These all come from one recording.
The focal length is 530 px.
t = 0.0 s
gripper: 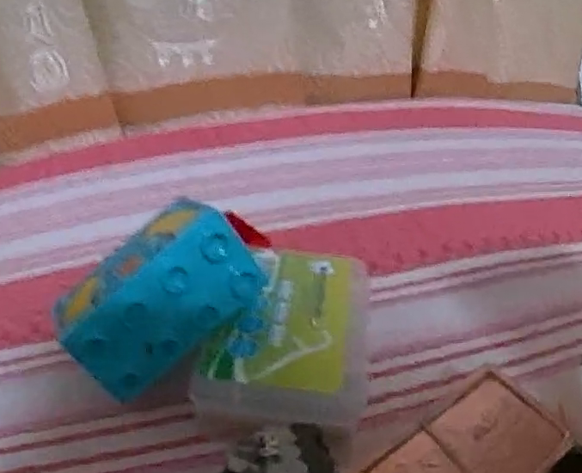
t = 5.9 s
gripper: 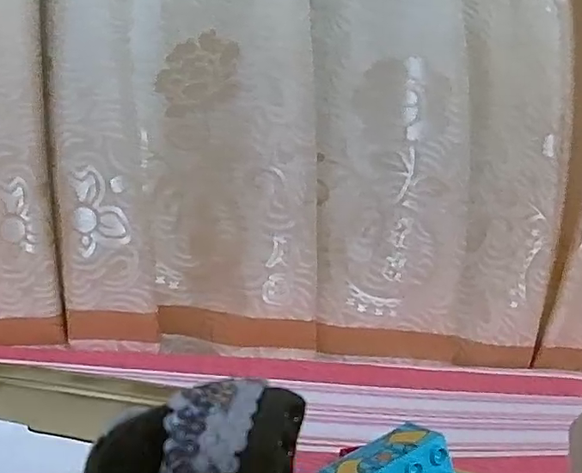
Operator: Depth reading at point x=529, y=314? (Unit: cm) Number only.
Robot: 54.9
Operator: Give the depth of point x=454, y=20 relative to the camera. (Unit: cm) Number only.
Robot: 47.1
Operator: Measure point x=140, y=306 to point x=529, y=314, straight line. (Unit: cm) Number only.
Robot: 41.8
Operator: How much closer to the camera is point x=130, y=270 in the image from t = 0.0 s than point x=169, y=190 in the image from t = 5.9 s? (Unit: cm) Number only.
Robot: 32.6
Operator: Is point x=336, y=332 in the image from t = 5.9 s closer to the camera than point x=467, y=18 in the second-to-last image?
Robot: no
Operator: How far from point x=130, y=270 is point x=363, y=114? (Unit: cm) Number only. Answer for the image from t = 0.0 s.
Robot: 31.9
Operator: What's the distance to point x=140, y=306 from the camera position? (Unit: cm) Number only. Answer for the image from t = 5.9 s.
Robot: 46.6
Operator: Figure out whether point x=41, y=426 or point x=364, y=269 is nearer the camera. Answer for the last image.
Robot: point x=41, y=426
